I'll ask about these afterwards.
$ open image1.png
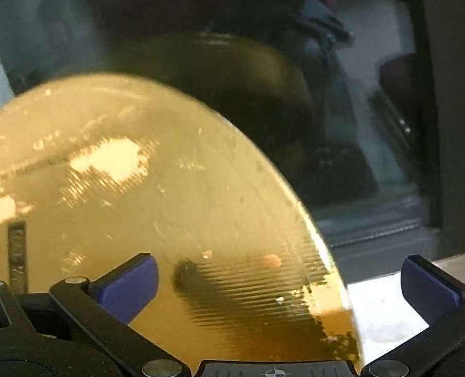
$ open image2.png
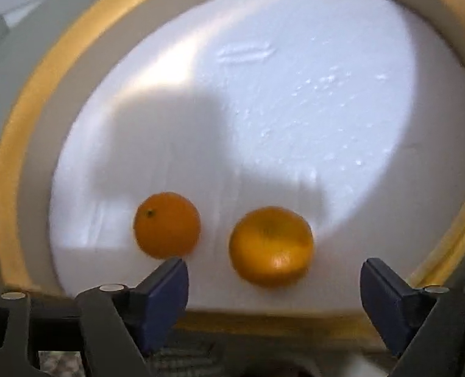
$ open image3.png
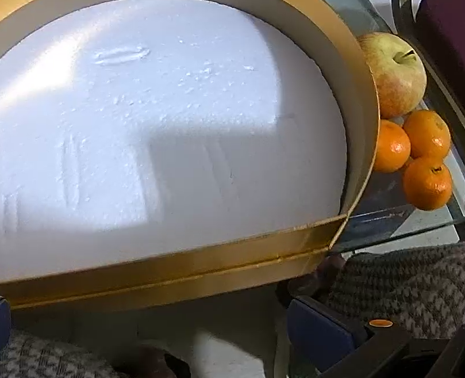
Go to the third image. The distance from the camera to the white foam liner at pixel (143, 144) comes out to 33.3 cm.
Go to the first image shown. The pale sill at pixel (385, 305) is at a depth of 30.7 cm.
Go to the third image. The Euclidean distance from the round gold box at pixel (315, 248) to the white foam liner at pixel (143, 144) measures 15.7 cm.
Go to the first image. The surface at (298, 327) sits 14.4 cm from the camera.
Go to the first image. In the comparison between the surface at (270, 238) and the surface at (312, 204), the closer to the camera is the surface at (270, 238).
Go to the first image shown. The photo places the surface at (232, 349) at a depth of 15.0 cm.
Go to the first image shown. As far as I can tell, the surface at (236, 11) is 23.3 cm from the camera.
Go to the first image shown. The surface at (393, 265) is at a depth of 31.5 cm.
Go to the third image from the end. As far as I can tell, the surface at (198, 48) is 25.0 cm from the camera.
